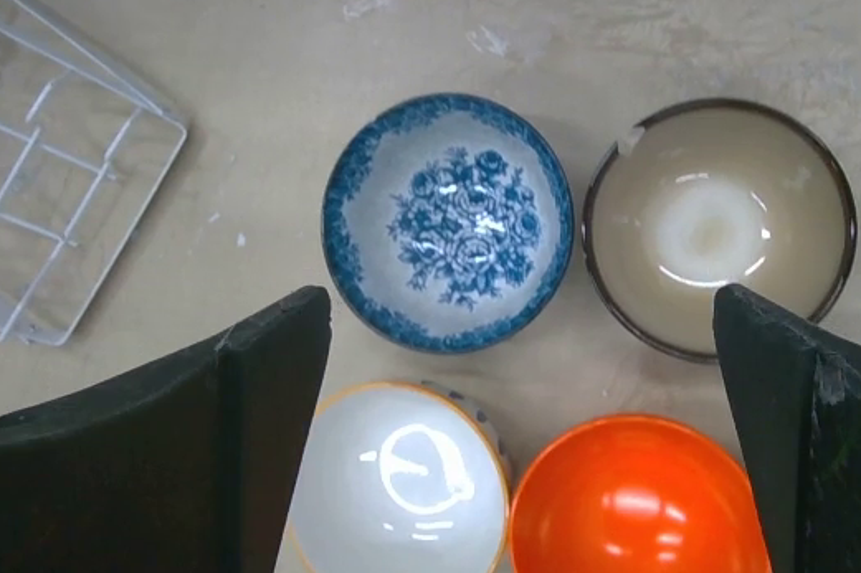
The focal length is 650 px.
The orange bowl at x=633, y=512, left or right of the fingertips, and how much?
Right: 0.054 meters
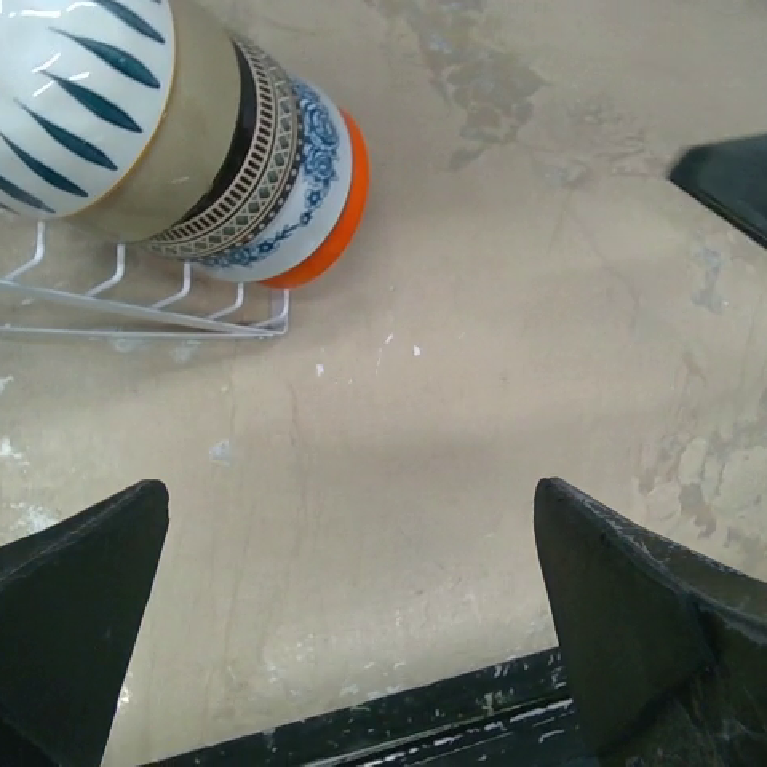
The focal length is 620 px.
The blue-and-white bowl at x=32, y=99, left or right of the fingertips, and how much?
Left: 0.106 meters
